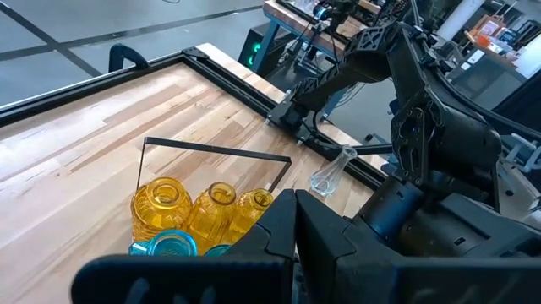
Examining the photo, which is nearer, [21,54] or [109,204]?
[109,204]

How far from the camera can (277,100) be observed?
0.867 metres

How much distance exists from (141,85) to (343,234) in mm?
702

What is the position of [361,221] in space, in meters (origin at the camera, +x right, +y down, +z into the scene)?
(0.083, 0.063, 0.253)

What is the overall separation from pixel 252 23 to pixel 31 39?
2.641 m

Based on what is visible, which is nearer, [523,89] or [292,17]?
[523,89]

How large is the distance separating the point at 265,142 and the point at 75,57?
1.937m

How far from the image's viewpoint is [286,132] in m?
0.761

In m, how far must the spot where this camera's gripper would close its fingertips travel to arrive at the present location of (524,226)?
0.146

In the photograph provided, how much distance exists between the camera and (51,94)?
51.2 centimetres

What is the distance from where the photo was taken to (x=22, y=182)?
404 millimetres

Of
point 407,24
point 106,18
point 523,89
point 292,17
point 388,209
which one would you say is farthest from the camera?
point 106,18

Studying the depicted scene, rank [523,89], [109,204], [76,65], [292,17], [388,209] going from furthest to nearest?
[76,65], [292,17], [523,89], [109,204], [388,209]

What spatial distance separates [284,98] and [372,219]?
0.688 m

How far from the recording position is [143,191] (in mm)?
338

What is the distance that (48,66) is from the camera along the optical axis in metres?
1.753

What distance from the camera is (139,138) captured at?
0.548 m

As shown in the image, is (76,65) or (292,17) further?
(76,65)

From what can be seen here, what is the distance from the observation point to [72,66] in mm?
1843

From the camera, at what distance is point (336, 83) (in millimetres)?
548

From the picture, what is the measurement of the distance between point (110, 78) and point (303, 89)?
1.462 feet

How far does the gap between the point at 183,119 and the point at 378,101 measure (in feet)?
10.555

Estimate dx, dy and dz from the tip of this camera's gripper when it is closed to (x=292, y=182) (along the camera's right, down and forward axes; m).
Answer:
(0.038, 0.048, 0.534)

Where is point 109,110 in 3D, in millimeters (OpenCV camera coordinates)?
(-339, -92, 566)

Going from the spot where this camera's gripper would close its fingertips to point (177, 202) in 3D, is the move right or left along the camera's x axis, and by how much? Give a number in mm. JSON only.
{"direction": "left", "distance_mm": 124}

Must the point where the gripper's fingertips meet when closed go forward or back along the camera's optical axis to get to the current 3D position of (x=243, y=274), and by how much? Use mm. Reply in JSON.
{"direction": "back", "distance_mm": 75}

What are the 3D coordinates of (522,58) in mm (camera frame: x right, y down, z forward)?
(3566, -1360, 3859)
